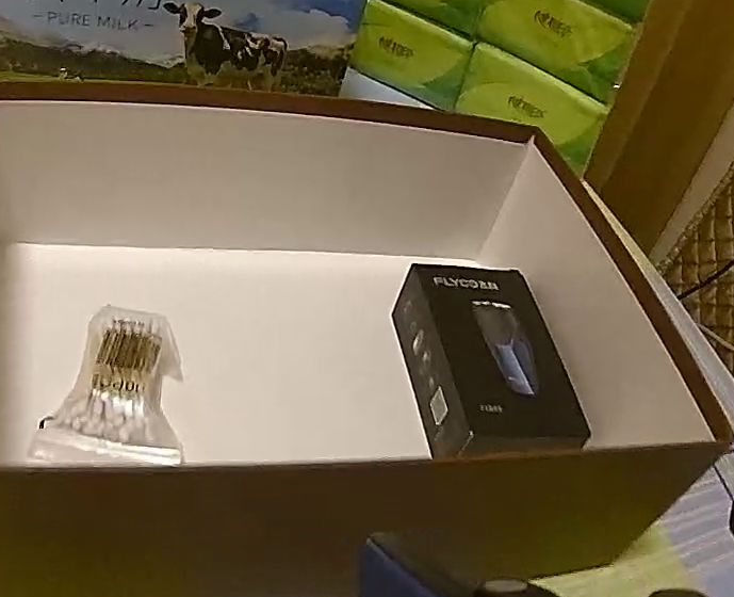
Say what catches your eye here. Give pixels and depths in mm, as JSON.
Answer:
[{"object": "cotton-swab packet", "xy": [121, 385], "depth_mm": 376}, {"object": "brown cardboard box", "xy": [319, 529], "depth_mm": 290}]

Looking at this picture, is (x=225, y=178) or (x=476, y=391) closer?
(x=476, y=391)

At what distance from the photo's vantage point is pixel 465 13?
66.6 cm

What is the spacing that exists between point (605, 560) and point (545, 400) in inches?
3.73

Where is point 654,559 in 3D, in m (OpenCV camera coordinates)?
(0.179, 0.148, 0.437)

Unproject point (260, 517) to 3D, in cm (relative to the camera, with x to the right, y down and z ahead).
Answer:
(-3.6, 7.7, 27.2)

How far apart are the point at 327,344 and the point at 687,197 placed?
0.871 m

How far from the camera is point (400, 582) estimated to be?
12.5 centimetres

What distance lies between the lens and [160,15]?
1.669 ft

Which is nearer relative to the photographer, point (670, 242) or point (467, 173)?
point (467, 173)

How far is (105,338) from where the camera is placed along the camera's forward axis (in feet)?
1.271

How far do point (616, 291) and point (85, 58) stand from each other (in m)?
0.380

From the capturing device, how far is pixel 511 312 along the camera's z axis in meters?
0.474

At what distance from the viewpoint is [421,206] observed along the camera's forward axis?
0.522 m

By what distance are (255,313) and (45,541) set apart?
0.236 metres

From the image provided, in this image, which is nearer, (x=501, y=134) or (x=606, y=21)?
(x=501, y=134)

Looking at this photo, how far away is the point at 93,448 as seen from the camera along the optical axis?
0.358m

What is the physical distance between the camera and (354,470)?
26.4cm
